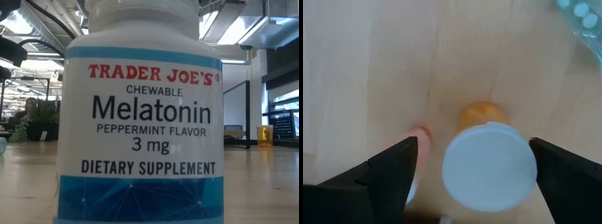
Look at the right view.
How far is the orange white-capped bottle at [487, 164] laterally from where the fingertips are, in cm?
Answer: 0.5cm to the right.
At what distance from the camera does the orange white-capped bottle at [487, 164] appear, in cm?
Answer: 9.5cm.
